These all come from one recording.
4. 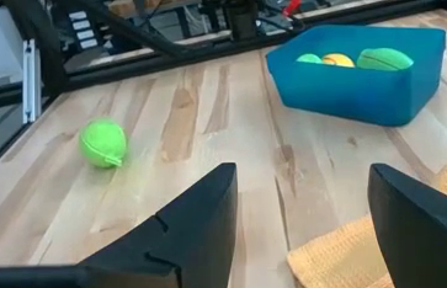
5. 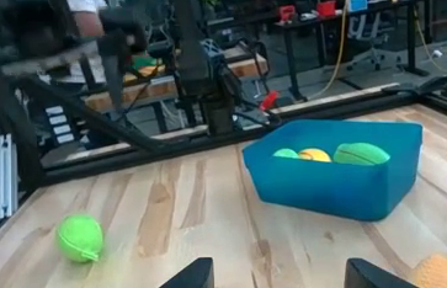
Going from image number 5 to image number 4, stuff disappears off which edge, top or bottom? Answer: Top.
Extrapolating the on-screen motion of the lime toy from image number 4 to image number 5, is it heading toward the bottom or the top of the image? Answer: The bottom.
